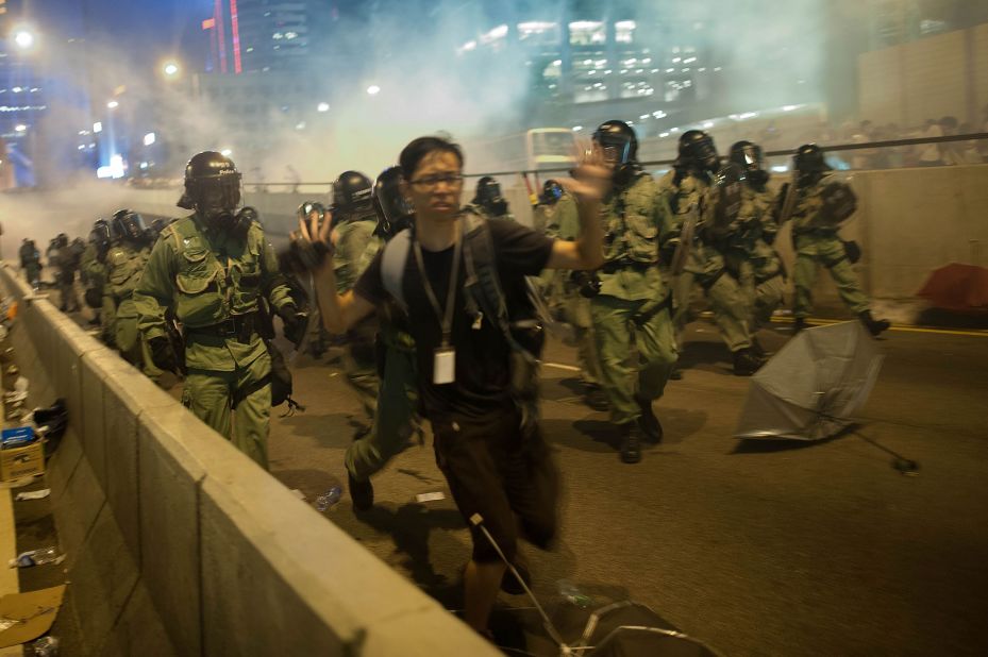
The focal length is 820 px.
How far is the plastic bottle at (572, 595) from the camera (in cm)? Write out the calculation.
Edge pixels: (559, 580), (585, 607)
Real size ≈ 15.7 cm
Apparent size = √((585 − 559)² + (607 − 580)²) = 37 px
Distance from the camera = focal length × real size / apparent size = 820 × 15.7 / 37 = 347.9 cm
